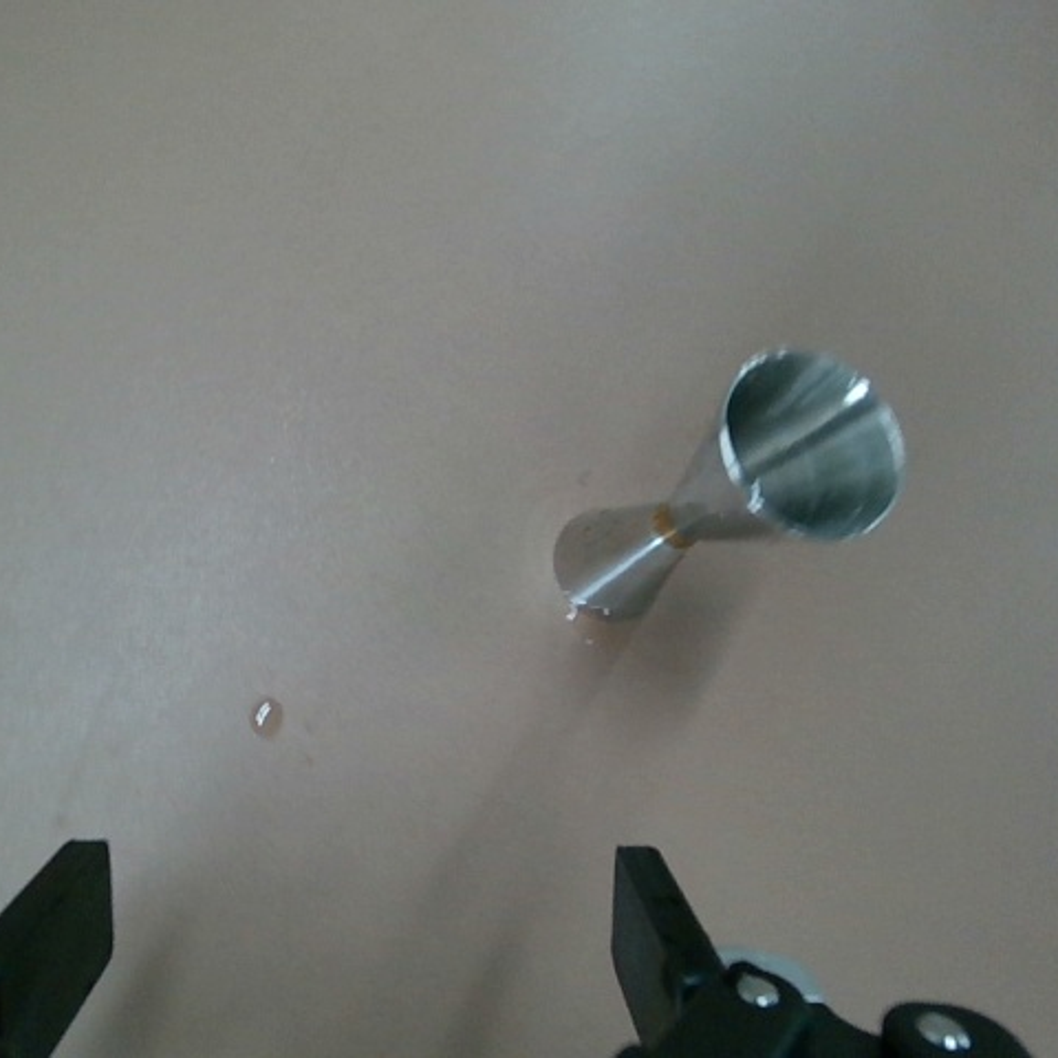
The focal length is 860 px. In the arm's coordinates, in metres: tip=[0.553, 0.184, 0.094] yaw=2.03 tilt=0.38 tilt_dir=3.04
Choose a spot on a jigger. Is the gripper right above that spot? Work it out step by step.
Jigger: pixel (801, 457)
Going straight down, the gripper lands at: (319, 815)
Gap right in the picture ≈ 0.116 m
Gap up in the picture ≈ 0.092 m
Picture right, in the arm's axes = (cos(yaw), sin(yaw)) = (cos(2.03), sin(2.03)) = (-0.443, 0.896)
Picture up, in the arm's axes = (-sin(yaw), cos(yaw)) = (-0.896, -0.443)
Move = gap right × picture right + gap up × picture up = 0.116 × (-0.443, 0.896) + 0.092 × (-0.896, -0.443) = (-0.134, 0.063) m
Target = tip + move = (0.553, 0.184) + (-0.134, 0.063) = (0.419, 0.247) m
Length of the move = √((-0.134)² + 0.063²) = 0.148 m
Lined up (within 0.02 m)? 0.148 ≥ 0.02, so no
